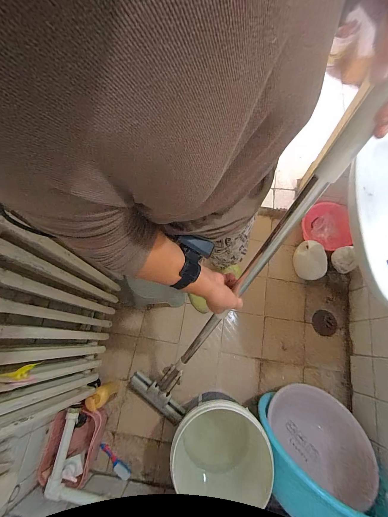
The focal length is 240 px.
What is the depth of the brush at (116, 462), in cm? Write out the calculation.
Edge pixels: (99, 446), (129, 478)
True span across the line of sight: about 18.3 cm
Span in pixels = sqrt((129 - 99)^2 + (478 - 446)^2) = 44 px
Depth = focal length * true span / span in pixels = 240 * 18.3 / 44 = 99.8 cm
